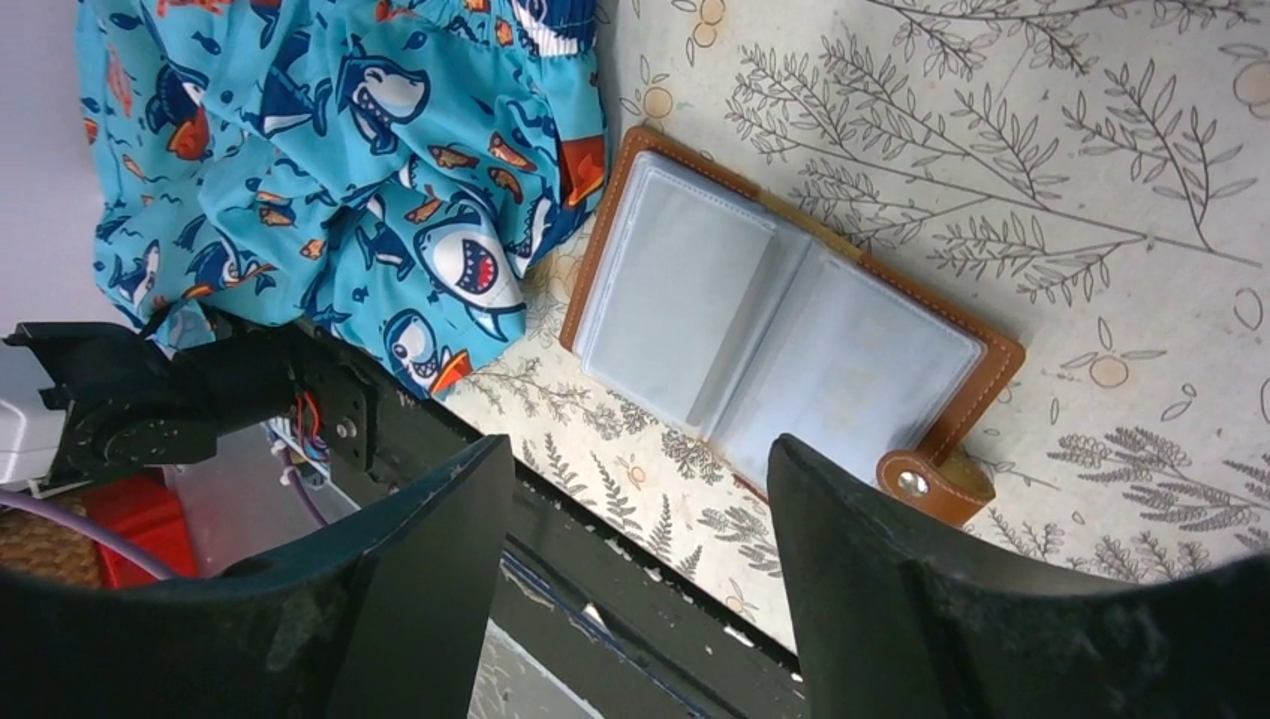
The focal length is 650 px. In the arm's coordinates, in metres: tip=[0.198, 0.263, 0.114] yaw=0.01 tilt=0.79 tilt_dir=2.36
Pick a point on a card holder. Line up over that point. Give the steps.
Card holder: at (752, 328)
Going straight down, the gripper lands at: (805, 341)
Error right in the image ≈ -0.020 m
Error up in the image ≈ 0.002 m
Image right, in the arm's axes = (cos(yaw), sin(yaw)) = (cos(0.01), sin(0.01)) = (1.000, 0.010)
Image up, in the arm's axes = (-sin(yaw), cos(yaw)) = (-0.010, 1.000)
Move = error right · image right + error up · image up = -0.020 · (1.000, 0.010) + 0.002 · (-0.010, 1.000) = (-0.020, 0.002) m
New position = tip + move = (0.198, 0.263) + (-0.020, 0.002) = (0.178, 0.265) m
Length of the move = √((-0.020)² + 0.002²) = 0.02010 m
Lined up before the move (within 0.02 m)? 0.02010 ≥ 0.02, so no
